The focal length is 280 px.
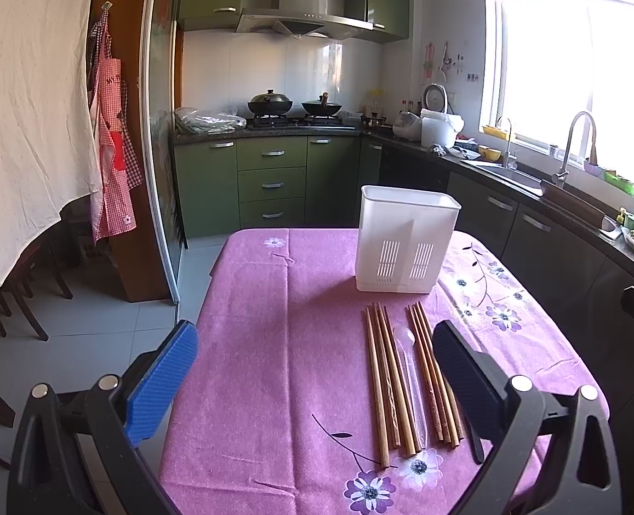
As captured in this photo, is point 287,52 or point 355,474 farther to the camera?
point 287,52

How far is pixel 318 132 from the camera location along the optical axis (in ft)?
5.803

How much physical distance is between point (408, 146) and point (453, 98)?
0.705m

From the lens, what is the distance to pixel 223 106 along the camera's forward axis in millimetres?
1896

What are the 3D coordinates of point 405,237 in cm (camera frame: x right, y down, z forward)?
(12.8, -2.8, 39.3)

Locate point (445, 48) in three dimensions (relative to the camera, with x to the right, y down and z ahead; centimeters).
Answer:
(94.5, -150.1, 148.3)

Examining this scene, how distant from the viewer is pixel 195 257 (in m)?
1.807

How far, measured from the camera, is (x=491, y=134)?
138.8 cm

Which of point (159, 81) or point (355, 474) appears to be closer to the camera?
point (355, 474)

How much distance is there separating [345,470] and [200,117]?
1.863m

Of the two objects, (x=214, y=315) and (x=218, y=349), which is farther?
(x=214, y=315)

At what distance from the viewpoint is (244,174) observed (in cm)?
175.6

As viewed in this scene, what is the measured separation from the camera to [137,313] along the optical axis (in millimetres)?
1296

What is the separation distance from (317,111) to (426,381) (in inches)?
79.81

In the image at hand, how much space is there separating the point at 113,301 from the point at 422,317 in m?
1.658

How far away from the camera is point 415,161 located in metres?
1.386

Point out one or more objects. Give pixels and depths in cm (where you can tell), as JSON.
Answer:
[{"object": "clear plastic spoon", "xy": [406, 357]}, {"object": "white slotted utensil holder", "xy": [406, 242], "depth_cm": 39.7}, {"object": "hanging white cloth", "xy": [18, 104]}, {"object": "purple flowered tablecloth", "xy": [279, 357], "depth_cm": 33.3}, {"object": "stove", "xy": [292, 123], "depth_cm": 186.0}]

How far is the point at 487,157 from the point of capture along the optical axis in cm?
127.5
